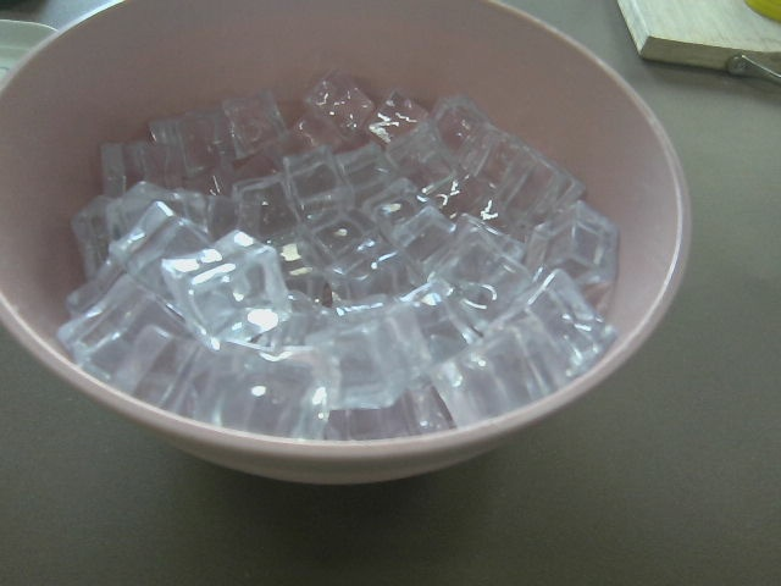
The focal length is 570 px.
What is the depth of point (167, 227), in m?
0.169
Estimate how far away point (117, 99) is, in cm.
19.5
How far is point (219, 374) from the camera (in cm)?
14.4
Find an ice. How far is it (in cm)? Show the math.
Pixel: (399, 112)
Edges: (379, 106), (408, 130)
Apparent size = sqrt((408 - 379)**2 + (130 - 106)**2) = 38 px
Real size ~ 1.5 cm
Depth = focal length * real size / apparent size = 570 * 1.5 / 38 = 22.5 cm
